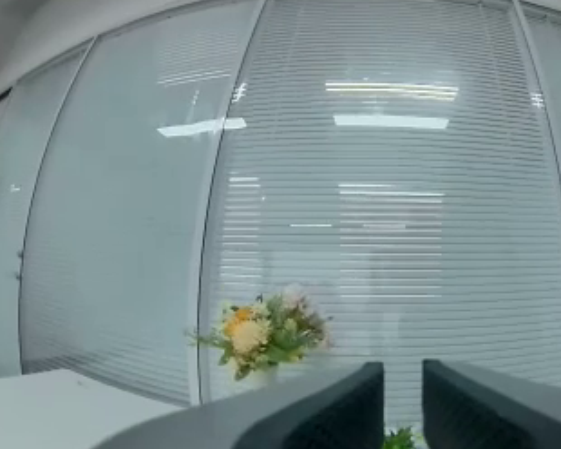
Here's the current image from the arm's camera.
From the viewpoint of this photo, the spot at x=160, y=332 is 78.8 cm away.
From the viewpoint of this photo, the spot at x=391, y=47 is 74.2 cm away.
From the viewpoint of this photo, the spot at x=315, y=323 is 51.1 cm away.
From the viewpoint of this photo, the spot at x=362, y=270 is 62.8 cm away.
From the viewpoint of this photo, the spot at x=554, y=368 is 38.4 cm away.
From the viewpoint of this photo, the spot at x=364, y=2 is 82.7 cm away.
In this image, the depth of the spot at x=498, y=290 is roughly 49.0 cm.
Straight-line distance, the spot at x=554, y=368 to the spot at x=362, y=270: 57.4 cm.
